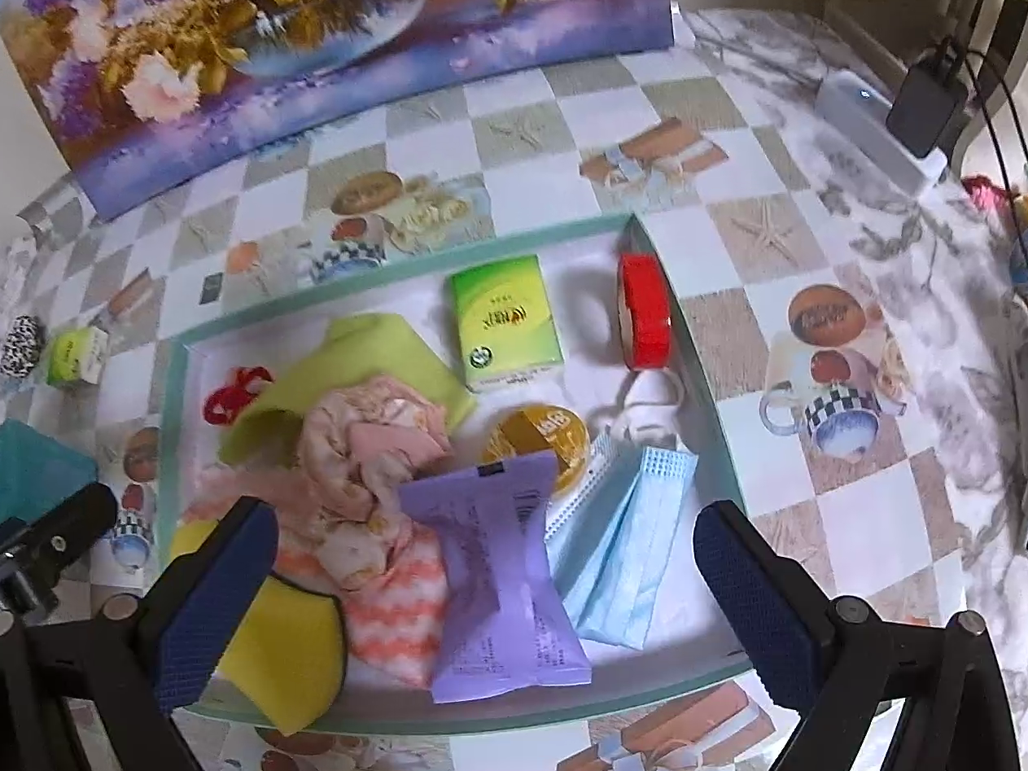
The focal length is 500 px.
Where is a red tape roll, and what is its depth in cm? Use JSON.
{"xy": [641, 292], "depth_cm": 20.6}
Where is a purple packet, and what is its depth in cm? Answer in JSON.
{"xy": [510, 634], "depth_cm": 15.8}
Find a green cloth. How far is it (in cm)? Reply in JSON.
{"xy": [360, 348], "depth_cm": 26.3}
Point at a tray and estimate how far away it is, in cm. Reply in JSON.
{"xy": [691, 653], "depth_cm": 18.5}
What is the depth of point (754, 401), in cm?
23.0
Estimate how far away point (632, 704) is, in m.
0.16
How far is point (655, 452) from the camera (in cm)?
20.0
